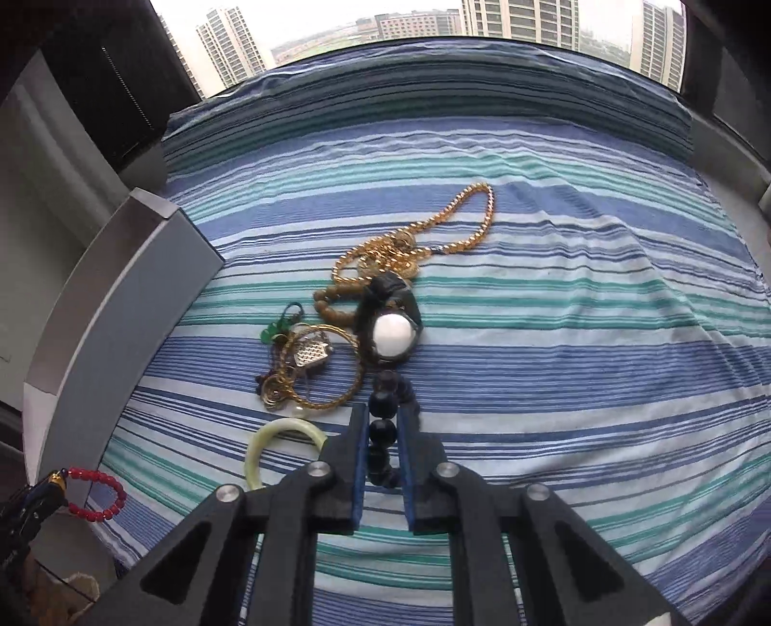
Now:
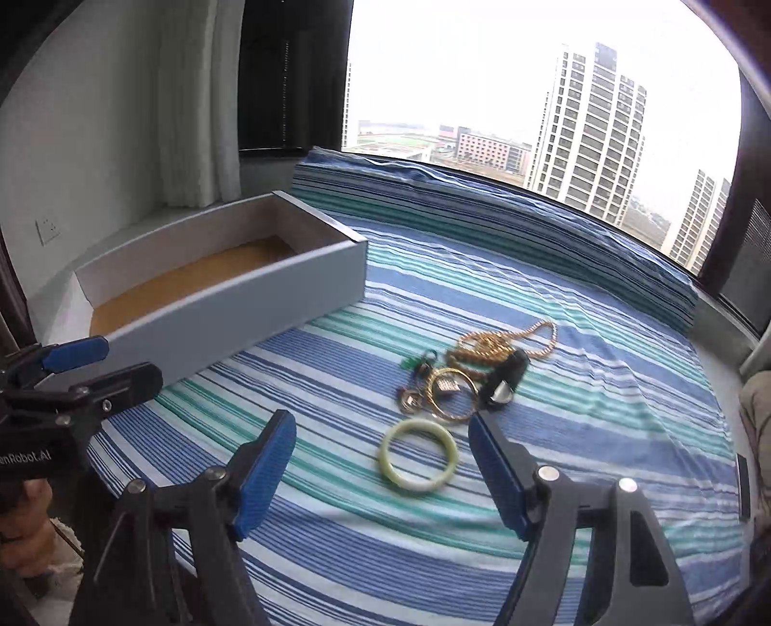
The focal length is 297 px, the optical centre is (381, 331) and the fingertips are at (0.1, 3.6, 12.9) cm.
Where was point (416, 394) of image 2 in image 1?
[275, 379]
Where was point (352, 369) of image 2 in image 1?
[213, 366]
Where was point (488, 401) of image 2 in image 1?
[376, 358]
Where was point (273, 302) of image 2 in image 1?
[125, 333]
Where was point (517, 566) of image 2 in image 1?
[449, 597]
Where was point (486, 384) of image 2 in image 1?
[360, 335]
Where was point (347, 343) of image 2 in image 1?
[207, 332]
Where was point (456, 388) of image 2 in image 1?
[324, 354]
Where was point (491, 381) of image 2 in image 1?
[362, 330]
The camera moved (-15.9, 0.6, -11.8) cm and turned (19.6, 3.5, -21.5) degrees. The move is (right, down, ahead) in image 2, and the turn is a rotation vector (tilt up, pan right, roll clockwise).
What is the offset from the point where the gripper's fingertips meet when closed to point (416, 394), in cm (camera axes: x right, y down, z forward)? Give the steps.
Match in image 1: (275, 379)
Lens distortion: small
With the camera's turn undone = (275, 379) rotated by (-19.6, -3.5, 21.5) degrees = (211, 440)
Disparity in x = 211 − 416 = -205 px
Pixels from centre = 211 − 381 = -170 px
Depth = (focal length × move right − pixels from centre × move ahead) ÷ disparity = (297 × (-15.9) − (-170) × (-11.8)) ÷ (-205) = (-4722.3 − 2006) ÷ (-205) = -6728.3 ÷ (-205) = 32.8 cm
Right of the camera = (x − centre x) × depth ÷ focal length = (416 − 381) × 32.8 ÷ 297 = 3.9 cm
Down from the camera = (y − centre y) × depth ÷ focal length = (394 − 331) × 32.8 ÷ 297 = 7.0 cm
From the fingertips = (right, down, depth) − fingertips = (3.9, 7.0, 32.8) − (0.1, 3.6, 12.9) = (3.8, 3.4, 19.9) cm
Between the fingers? no
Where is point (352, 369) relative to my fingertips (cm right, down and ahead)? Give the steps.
Match in image 1: (213, 366)
Lens distortion: too large to triangulate
Estimated depth ≈ 34.6 cm
Right of the camera = (x − centre x) × depth ÷ focal length = (352 − 381) × 34.6 ÷ 297 = -3.4 cm
Down from the camera = (y − centre y) × depth ÷ focal length = (369 − 331) × 34.6 ÷ 297 = 4.4 cm
From the fingertips = (right, down, depth) − fingertips = (-3.4, 4.4, 34.6) − (0.1, 3.6, 12.9) = (-3.5, 0.8, 21.7) cm
Between the fingers? no
